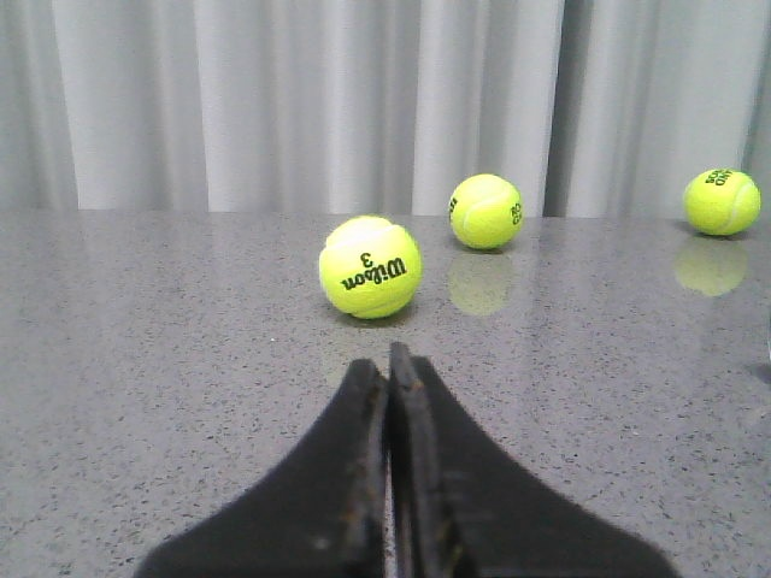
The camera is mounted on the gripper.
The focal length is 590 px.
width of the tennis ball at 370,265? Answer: Approximately 6.4 cm.
